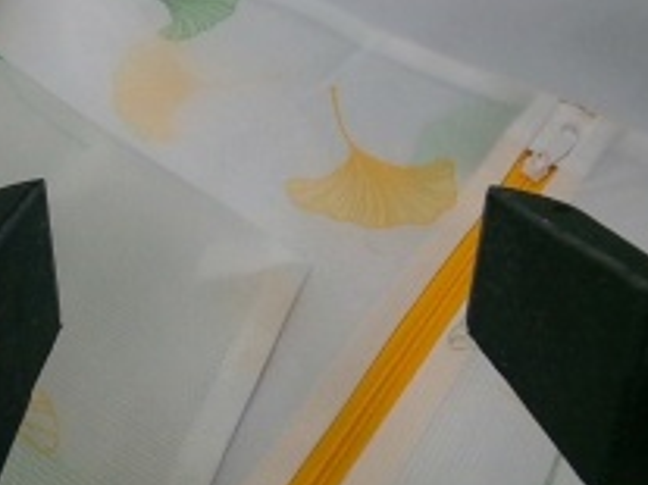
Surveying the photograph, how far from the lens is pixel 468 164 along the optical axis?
227 millimetres

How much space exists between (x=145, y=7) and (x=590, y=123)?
0.168 metres

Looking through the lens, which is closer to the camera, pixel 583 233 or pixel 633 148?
pixel 583 233

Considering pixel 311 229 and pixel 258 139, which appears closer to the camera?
pixel 311 229

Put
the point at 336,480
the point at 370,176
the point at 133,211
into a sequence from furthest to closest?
the point at 370,176
the point at 133,211
the point at 336,480

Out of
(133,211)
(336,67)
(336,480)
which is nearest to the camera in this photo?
(336,480)

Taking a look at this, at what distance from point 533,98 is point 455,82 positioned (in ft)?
0.087

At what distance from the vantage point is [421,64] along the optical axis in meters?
0.255

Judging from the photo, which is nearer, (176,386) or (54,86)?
(176,386)

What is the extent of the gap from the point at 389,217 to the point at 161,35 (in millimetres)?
117

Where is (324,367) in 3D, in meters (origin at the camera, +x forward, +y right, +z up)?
(0.180, -0.001, -0.033)

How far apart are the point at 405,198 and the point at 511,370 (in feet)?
0.377

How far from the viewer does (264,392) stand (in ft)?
0.572

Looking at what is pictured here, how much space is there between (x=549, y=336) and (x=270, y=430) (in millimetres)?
91

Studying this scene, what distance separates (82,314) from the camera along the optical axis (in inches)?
6.99

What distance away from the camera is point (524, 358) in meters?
0.102

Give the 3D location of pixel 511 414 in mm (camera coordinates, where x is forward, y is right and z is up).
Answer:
(178, 46, -43)

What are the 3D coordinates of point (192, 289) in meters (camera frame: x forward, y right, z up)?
(0.189, -0.038, -0.013)

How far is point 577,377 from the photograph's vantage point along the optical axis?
91 millimetres

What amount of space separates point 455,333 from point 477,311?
0.239ft

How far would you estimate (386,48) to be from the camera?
0.259 metres

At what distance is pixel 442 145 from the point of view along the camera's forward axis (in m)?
0.231

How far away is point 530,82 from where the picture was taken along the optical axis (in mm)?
255
